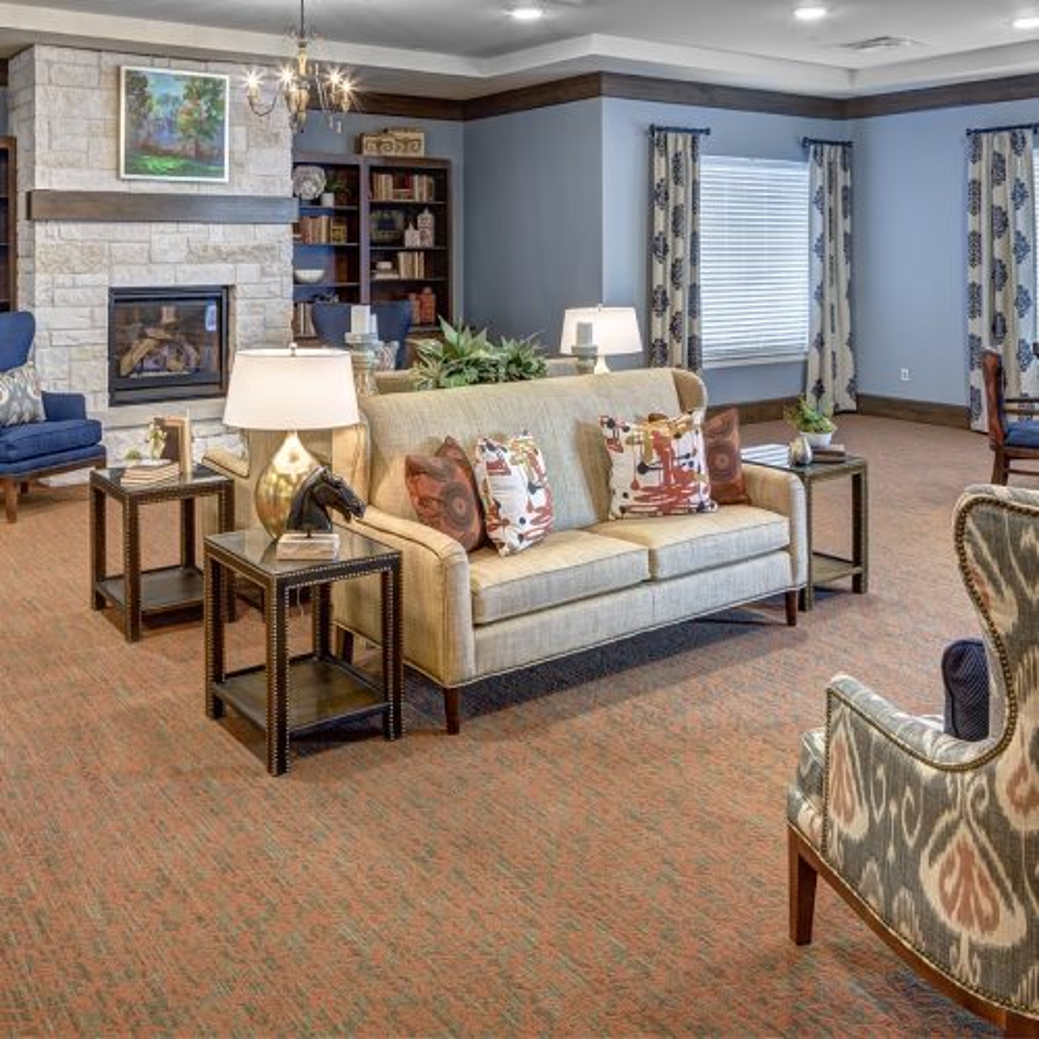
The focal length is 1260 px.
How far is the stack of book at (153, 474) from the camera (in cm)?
495.7
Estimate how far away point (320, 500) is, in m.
3.805
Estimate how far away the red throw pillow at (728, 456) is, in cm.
498.8
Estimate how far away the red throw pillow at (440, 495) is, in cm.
413.7
